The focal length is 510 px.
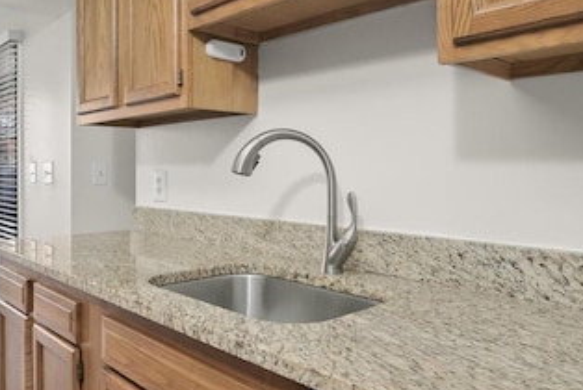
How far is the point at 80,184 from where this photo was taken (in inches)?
116

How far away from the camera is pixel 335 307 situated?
132 cm

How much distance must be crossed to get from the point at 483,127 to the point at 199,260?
2.82 ft

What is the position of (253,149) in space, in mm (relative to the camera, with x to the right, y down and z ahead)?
(-105, -118, 1312)

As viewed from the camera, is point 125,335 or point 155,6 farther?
point 155,6

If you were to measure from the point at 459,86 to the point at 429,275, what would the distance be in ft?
1.52

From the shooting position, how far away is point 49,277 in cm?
147

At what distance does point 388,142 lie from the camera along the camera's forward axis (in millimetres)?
1435

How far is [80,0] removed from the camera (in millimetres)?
1956

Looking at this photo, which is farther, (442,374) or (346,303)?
(346,303)

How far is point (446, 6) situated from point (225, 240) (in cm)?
113

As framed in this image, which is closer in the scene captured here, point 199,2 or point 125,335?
point 125,335

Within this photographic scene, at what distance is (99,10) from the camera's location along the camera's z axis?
1.85 meters

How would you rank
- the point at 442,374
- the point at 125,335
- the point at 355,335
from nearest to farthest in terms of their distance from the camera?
the point at 442,374
the point at 355,335
the point at 125,335

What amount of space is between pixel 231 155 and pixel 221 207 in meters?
0.20

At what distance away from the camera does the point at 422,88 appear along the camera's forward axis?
1.37 metres

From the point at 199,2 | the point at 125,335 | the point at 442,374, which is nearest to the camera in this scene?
the point at 442,374

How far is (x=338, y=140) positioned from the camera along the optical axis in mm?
1541

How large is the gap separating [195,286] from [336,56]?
0.78m

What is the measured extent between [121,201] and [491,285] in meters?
2.40

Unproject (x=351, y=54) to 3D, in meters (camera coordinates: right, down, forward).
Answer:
(0.16, -0.41, 1.51)

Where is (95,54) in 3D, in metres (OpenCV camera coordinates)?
(-0.77, -0.55, 1.89)

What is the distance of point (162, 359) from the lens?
1.05m
